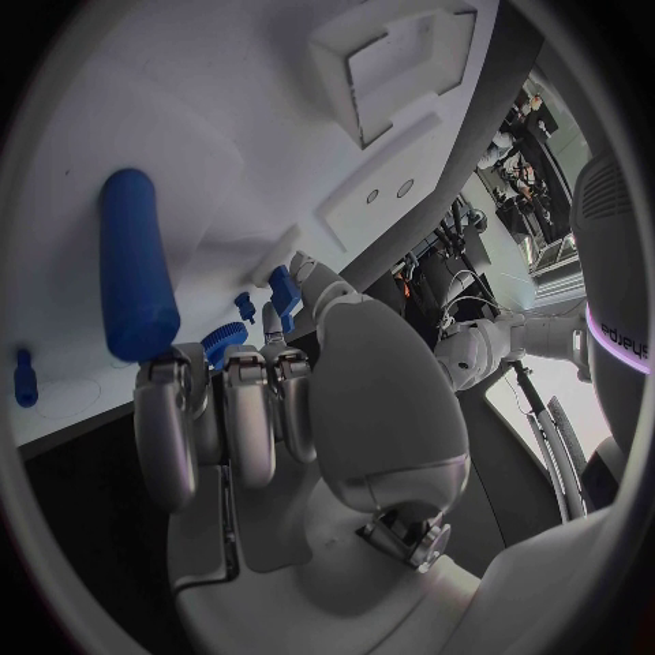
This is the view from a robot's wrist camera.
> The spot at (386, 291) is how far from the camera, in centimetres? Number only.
134.7
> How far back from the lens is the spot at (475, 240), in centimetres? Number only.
114.2
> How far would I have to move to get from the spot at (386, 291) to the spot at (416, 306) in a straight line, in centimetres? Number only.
144.9
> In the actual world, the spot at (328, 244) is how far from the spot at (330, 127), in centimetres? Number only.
10.6
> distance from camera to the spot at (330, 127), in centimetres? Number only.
6.8
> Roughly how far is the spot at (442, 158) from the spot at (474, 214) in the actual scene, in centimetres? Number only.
153.5
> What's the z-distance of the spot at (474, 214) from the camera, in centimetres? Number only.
107.4
